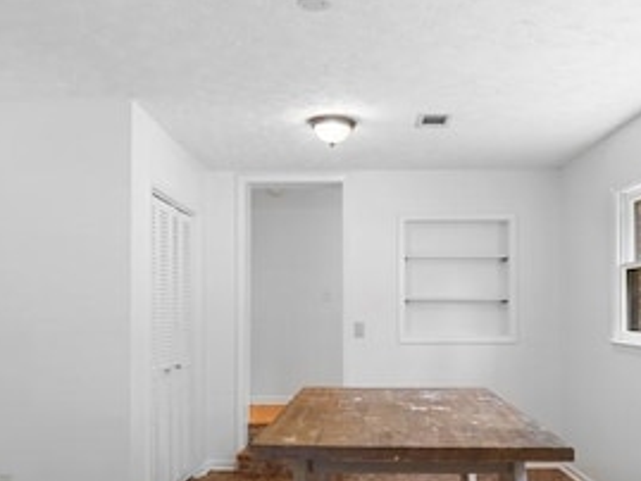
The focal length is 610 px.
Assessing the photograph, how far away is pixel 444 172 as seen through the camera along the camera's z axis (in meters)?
4.89

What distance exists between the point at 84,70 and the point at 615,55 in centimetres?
237

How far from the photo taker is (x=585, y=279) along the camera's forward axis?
4.25 m

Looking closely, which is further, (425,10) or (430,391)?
(430,391)

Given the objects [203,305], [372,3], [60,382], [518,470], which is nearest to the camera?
[518,470]

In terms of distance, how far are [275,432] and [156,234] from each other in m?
2.16

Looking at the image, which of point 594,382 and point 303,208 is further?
point 303,208

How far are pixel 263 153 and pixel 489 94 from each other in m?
1.79

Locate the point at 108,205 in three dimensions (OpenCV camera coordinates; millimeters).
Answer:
(-1077, -149, 3264)

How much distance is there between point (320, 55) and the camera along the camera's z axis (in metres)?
2.75

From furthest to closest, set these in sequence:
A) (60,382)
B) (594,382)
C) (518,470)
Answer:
(594,382), (60,382), (518,470)

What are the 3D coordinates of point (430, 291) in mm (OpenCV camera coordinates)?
(920, 451, 4905)

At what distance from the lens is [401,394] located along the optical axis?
270 centimetres

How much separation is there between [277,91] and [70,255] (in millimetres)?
1360

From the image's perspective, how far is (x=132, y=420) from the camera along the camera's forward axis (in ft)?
10.3

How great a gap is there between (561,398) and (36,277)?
376cm

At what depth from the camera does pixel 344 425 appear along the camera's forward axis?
1992 millimetres

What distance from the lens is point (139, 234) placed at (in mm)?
3349

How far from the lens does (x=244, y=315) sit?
480 centimetres

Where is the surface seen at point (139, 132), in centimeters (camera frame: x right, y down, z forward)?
(-94, -54, 340)

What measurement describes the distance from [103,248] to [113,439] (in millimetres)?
986

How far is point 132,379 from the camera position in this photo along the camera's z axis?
315cm

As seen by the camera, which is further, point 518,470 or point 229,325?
point 229,325
